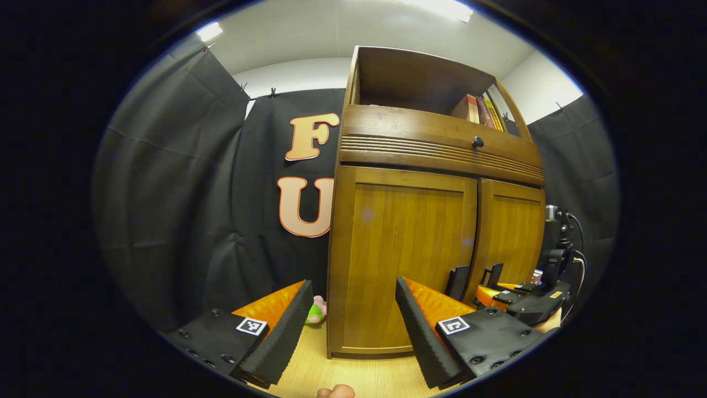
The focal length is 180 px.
(1) depth check: the small dark knob at (478, 142) beyond pixel (214, 141)? Yes or no?
Solution: no
(2) Pick the farther one: pixel (342, 131) or the open shelf at (420, 83).
Solution: the open shelf at (420, 83)
(3) Distance from camera to pixel (310, 232): does it exceed 120cm? Yes or no?
Solution: no
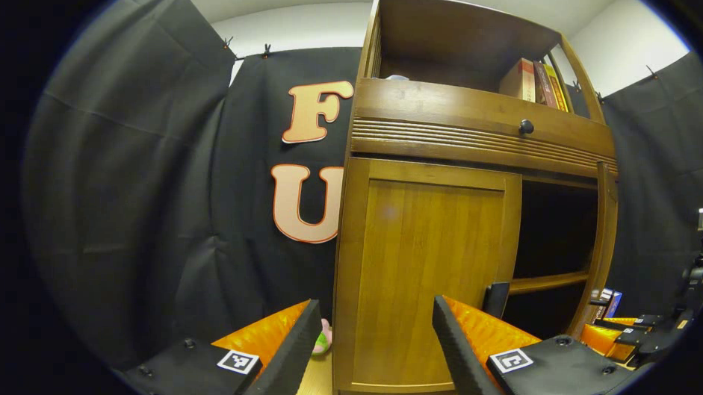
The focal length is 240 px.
(4) depth check: pixel (201, 62) beyond the drawer knob at (525, 126)? Yes or no?
Solution: yes
(5) Distance from camera to pixel (420, 184): does it exceed 40cm? Yes or no?
Solution: no
